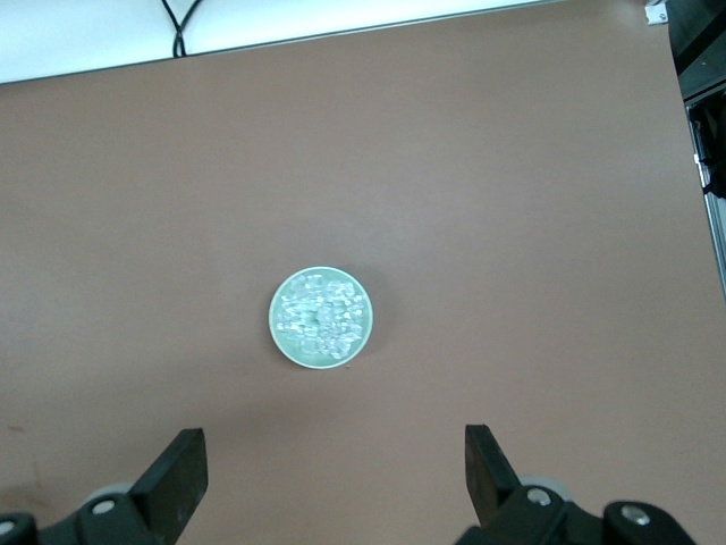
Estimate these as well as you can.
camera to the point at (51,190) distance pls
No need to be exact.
0.59 m.
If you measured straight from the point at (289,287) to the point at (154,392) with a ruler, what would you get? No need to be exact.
0.24 m.
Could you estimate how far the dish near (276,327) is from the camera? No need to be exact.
0.59 m.
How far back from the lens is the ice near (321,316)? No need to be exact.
0.60 m.
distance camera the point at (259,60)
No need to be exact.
0.63 m.
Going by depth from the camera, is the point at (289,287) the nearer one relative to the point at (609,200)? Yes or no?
Yes.
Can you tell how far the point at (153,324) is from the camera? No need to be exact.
0.61 m.
